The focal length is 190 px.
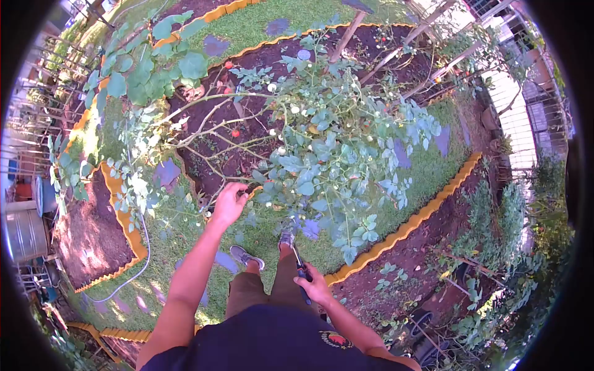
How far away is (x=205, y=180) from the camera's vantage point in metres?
1.22

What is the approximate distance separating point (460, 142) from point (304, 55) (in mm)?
2108

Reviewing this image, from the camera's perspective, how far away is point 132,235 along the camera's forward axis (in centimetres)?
114.9

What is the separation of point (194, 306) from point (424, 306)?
2614 mm

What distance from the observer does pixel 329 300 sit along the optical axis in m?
0.44

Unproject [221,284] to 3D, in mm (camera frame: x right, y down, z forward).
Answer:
(-555, 829, 1300)

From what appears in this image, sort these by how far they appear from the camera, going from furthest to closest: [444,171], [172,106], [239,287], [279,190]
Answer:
[444,171], [172,106], [239,287], [279,190]

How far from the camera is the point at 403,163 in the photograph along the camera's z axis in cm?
142.2

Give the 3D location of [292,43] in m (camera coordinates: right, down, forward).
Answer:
(0.020, -1.084, 1.203)

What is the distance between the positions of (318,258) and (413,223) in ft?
2.83

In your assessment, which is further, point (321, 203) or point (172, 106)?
point (172, 106)

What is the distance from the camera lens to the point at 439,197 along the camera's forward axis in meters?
1.41

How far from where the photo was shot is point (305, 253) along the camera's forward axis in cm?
131.0

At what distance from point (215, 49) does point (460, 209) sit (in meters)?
2.96

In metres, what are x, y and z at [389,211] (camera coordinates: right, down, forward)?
(0.833, 0.251, 1.431)

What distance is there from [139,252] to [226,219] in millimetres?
1489

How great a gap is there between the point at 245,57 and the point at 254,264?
152.6 centimetres

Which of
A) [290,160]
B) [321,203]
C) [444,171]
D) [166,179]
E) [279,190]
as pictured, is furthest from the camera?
[444,171]

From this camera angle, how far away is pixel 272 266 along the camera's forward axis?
1.33 metres

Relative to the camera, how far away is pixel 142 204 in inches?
15.48

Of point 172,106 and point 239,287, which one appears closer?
point 239,287

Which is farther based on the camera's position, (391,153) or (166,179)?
(166,179)

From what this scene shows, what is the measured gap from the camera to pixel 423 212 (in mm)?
1397
